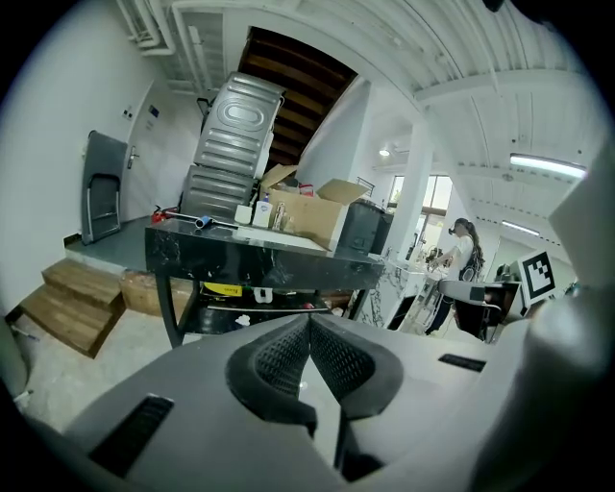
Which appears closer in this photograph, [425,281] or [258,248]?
[258,248]

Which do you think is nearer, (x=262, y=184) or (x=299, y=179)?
(x=262, y=184)

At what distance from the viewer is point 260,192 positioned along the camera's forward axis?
3.570 ft

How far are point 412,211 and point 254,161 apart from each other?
1.770 metres

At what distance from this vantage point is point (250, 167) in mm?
1005

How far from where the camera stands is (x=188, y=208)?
2.976 ft

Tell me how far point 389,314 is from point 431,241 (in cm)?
652.2

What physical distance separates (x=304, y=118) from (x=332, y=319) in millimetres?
2550

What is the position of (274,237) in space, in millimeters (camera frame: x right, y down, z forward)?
(-155, -32, 667)

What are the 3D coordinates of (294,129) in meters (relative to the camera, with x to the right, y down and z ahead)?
(-0.209, -1.849, 1.961)

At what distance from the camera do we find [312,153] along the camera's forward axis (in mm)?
2248

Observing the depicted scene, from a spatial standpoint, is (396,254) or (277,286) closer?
(277,286)

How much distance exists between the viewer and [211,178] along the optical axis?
2.999ft

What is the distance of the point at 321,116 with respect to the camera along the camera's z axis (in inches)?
66.67

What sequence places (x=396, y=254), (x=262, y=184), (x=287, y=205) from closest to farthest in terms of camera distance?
(x=287, y=205) → (x=262, y=184) → (x=396, y=254)

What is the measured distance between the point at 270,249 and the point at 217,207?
828mm

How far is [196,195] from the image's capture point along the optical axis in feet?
2.971

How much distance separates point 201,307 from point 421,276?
1690 millimetres

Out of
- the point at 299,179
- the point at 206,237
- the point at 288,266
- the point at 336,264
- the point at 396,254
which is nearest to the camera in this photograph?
the point at 206,237

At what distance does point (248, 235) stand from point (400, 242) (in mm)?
1736

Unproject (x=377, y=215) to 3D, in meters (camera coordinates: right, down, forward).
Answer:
(0.892, -0.374, 1.746)

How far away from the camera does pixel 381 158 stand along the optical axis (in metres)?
5.351

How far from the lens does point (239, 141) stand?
2.971 ft
